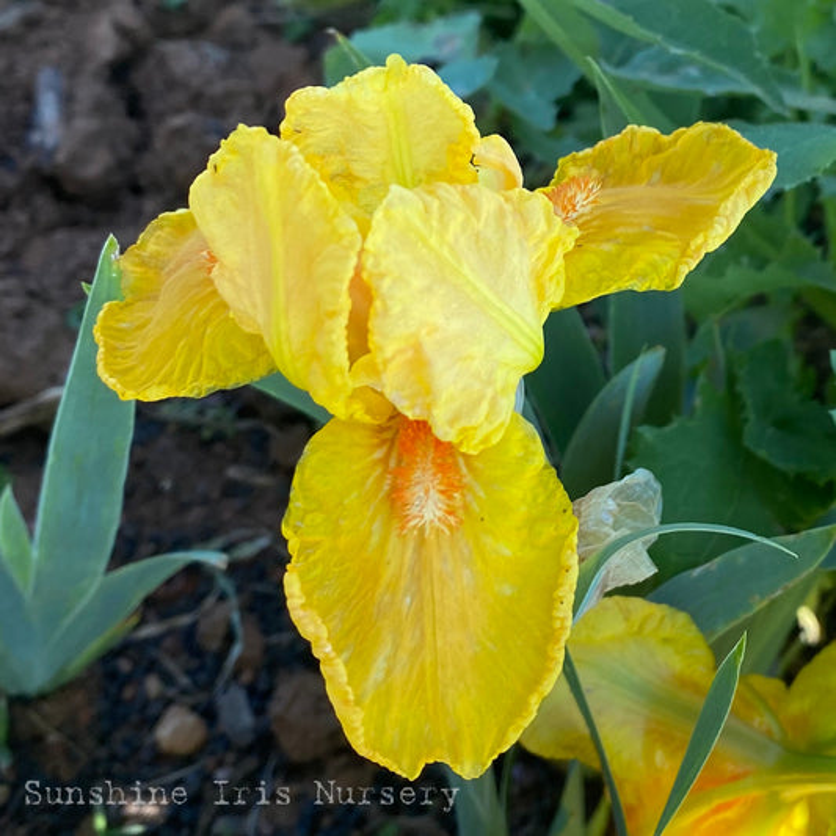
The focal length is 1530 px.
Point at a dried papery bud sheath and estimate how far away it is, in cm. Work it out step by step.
Pixel: (617, 524)
Edge pixels: (596, 599), (632, 472)
Size in the image = √((632 - 596)² + (599 - 472)²) = 132 px
Actual size ≈ 2.2 cm
Depth = focal length × actual size / size in the image = 1530 × 2.2 / 132 = 25.5 cm
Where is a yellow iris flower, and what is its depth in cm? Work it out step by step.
Pixel: (416, 377)
Edge pixels: (397, 57), (416, 772)
Size in the image = √((416 - 397)² + (772 - 57)²) = 715 px
Actual size ≈ 11.1 cm
Depth = focal length × actual size / size in the image = 1530 × 11.1 / 715 = 23.8 cm
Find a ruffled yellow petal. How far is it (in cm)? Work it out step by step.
Pixel: (432, 588)
Edge pixels: (403, 419), (460, 774)
Size in the image = √((460 - 403)² + (774 - 419)²) = 360 px
Actual size ≈ 5.5 cm
Depth = focal length × actual size / size in the image = 1530 × 5.5 / 360 = 23.4 cm
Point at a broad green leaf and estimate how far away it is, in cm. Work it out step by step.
Pixel: (80, 472)
Edge pixels: (52, 626), (112, 237)
Size in the image = √((112 - 52)² + (626 - 237)²) = 394 px
Actual size ≈ 7.9 cm
Depth = focal length × actual size / size in the image = 1530 × 7.9 / 394 = 30.7 cm
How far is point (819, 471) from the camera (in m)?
0.309
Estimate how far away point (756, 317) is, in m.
0.404
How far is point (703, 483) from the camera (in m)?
0.308
